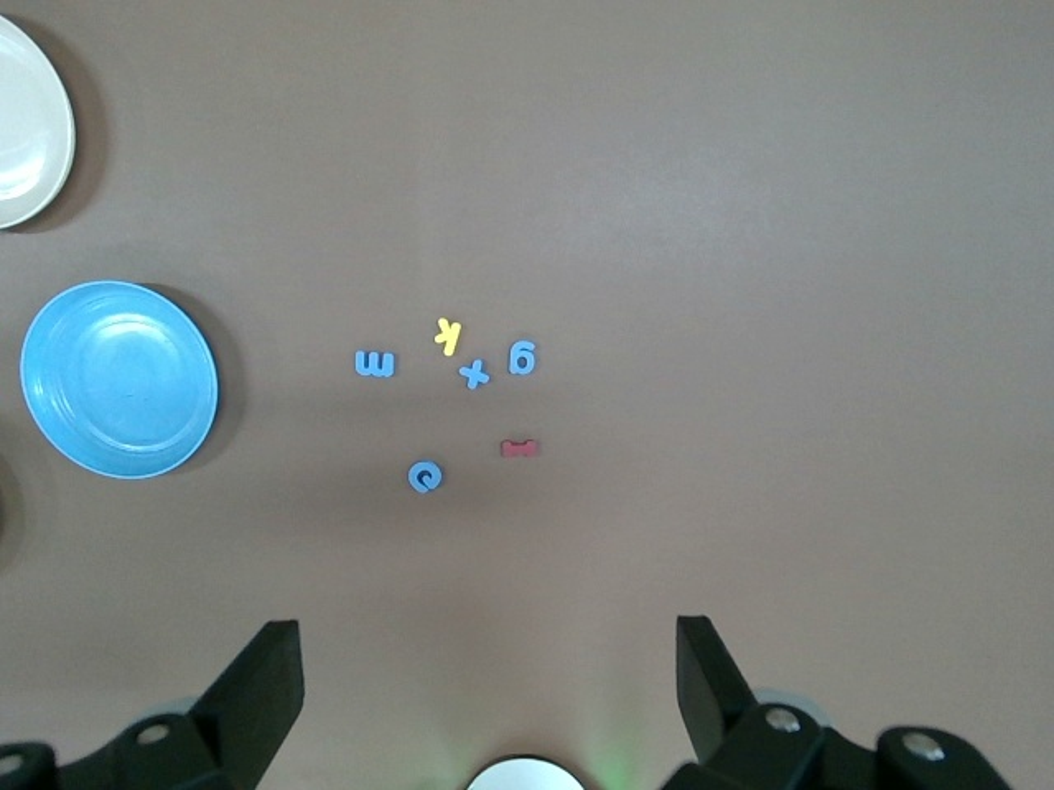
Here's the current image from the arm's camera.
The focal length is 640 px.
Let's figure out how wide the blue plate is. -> My estimate is 197 mm.
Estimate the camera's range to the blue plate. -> 641 mm, roughly.
